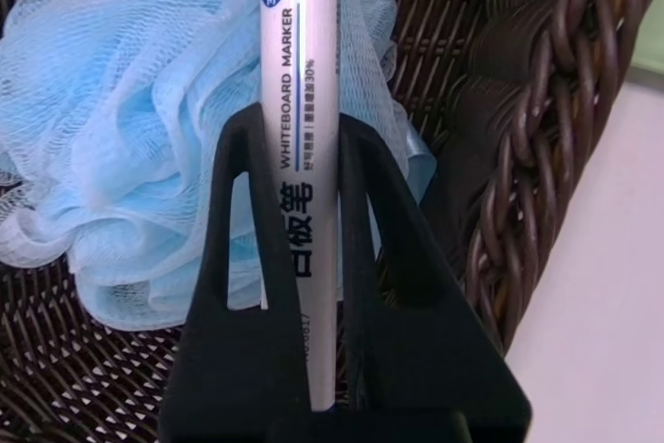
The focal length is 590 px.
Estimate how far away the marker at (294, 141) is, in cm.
12.6
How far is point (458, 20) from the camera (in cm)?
21.8
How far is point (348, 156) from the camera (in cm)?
12.2
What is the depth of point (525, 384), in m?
0.232
